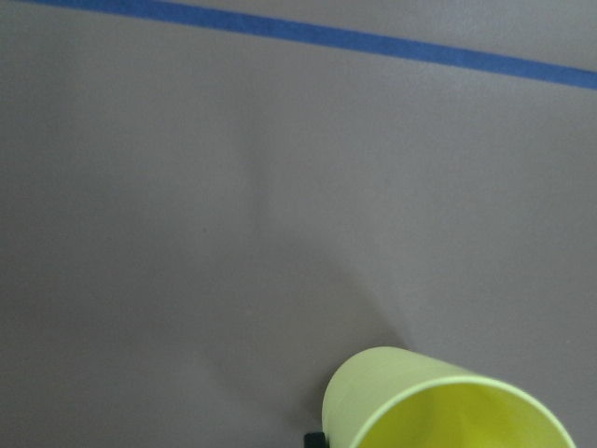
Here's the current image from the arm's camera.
What's the depth to pixel column 465, row 69? Answer: ~22.0 cm
Give me the depth of pixel column 62, row 370. Answer: ~19.0 cm
Determine the distance from pixel column 212, row 147 to pixel column 62, row 370. Answer: ~11.9 cm
What is the distance between the camera and pixel column 212, row 147? Answer: ~20.2 cm
Pixel column 91, row 368 — depth? Answer: ~19.1 cm
please estimate depth for pixel column 61, row 287 Answer: ~19.2 cm
What depth does the camera see pixel column 146, row 375 at? Answer: ~19.4 cm
Determine the distance from pixel column 146, row 375 to pixel column 465, row 69. Answer: ~21.3 cm
